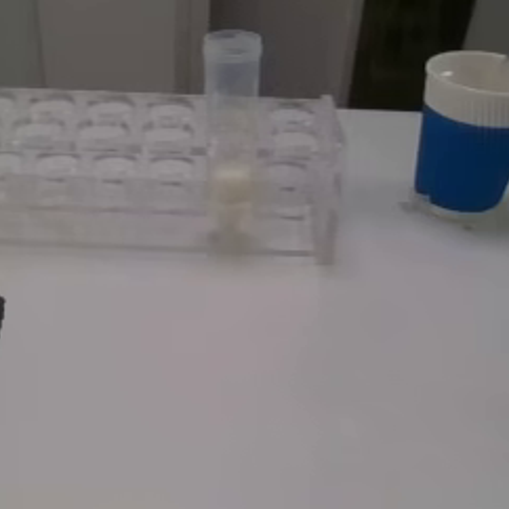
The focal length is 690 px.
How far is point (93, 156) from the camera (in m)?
0.386
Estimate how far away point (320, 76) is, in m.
1.226
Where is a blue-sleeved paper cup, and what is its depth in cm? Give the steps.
Pixel: (482, 114)
Edges: (429, 204), (501, 55)
Size in the image = √((501 − 429)² + (204 − 55)²) = 165 px
Physical size ≈ 10.3 cm
Depth = focal length × physical size / size in the image = 690 × 10.3 / 165 = 43.1 cm
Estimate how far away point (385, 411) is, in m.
0.321
